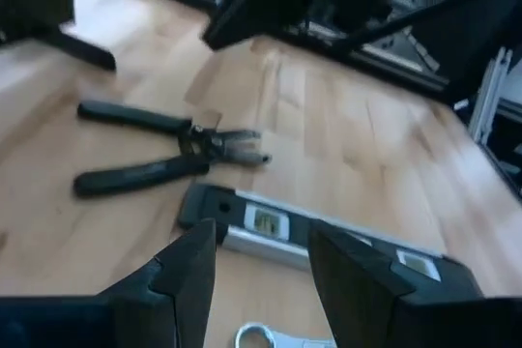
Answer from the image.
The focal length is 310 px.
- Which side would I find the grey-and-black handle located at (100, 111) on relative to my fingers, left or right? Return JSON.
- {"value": "left"}
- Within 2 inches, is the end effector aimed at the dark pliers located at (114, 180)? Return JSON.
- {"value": false}
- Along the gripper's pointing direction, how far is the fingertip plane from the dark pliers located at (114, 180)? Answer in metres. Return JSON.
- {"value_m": 0.098}
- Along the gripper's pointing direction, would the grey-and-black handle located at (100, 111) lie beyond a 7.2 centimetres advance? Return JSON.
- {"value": true}
